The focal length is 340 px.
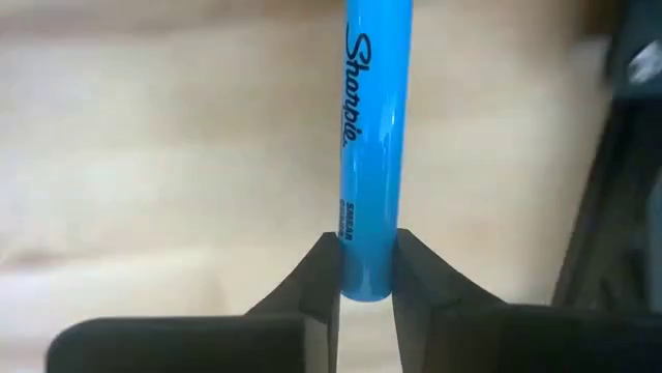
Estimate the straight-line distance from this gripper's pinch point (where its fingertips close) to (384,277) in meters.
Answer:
0.019

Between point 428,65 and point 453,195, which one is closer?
point 428,65

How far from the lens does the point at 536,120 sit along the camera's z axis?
0.129m

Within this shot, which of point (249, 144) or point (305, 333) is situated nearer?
point (305, 333)

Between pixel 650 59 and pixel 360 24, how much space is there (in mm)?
86

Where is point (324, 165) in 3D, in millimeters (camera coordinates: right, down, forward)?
(-1, -9, 132)

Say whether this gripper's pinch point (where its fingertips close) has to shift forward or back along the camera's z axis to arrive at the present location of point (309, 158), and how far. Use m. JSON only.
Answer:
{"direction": "forward", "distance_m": 0.021}

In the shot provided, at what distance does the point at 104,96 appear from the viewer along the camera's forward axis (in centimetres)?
11.5

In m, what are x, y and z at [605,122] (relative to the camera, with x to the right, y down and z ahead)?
(0.109, -0.026, 0.130)

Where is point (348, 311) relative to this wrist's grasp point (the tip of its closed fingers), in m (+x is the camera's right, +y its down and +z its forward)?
(0.000, 0.043, 0.059)

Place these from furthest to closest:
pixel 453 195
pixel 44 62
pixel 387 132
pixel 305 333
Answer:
pixel 453 195
pixel 44 62
pixel 387 132
pixel 305 333

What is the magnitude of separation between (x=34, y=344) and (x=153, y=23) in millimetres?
168

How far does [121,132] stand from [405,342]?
0.384 feet

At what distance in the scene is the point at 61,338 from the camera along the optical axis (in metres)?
0.035

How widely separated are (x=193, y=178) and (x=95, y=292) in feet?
0.255

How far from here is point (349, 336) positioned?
176 mm

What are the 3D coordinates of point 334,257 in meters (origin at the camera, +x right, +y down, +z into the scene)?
(0.002, 0.017, 0.083)

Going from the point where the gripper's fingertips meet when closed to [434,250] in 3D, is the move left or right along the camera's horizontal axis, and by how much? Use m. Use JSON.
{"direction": "right", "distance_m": 0.039}

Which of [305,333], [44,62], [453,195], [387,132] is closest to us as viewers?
[305,333]

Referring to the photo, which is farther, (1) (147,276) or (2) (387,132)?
(1) (147,276)

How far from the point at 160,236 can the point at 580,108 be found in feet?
0.579

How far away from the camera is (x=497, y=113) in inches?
5.00

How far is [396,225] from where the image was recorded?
0.305 feet

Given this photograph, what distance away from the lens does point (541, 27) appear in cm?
11.4

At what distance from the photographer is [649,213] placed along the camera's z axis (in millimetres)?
122

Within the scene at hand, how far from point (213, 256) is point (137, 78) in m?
0.077

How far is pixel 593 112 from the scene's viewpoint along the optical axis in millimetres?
129
